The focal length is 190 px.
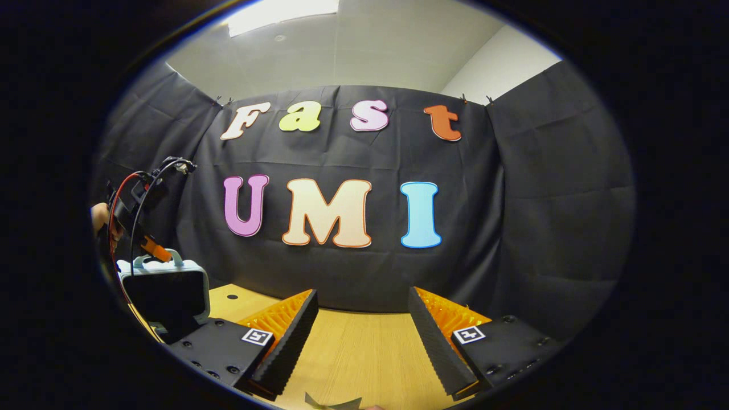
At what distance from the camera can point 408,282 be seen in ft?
2.21

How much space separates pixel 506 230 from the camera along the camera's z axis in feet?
2.40

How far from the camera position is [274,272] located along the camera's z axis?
663 mm

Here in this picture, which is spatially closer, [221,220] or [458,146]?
[221,220]

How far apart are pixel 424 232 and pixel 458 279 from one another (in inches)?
12.84

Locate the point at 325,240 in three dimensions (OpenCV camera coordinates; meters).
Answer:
(-0.150, 0.132, 0.683)

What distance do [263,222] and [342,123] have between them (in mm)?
624

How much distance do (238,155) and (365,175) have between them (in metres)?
0.65

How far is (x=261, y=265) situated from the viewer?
662 mm

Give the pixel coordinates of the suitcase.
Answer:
[165, 290]

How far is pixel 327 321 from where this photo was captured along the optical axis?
56.3cm

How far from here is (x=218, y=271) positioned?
0.65 metres

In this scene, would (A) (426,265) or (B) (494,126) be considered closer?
(A) (426,265)

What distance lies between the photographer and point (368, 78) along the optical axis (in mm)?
1717

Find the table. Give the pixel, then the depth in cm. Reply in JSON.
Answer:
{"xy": [353, 341], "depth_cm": 44.4}

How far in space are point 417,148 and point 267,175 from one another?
688mm

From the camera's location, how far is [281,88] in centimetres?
172.9

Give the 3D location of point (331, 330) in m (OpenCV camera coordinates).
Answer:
(-0.117, 0.479, 0.503)

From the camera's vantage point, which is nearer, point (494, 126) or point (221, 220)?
point (221, 220)
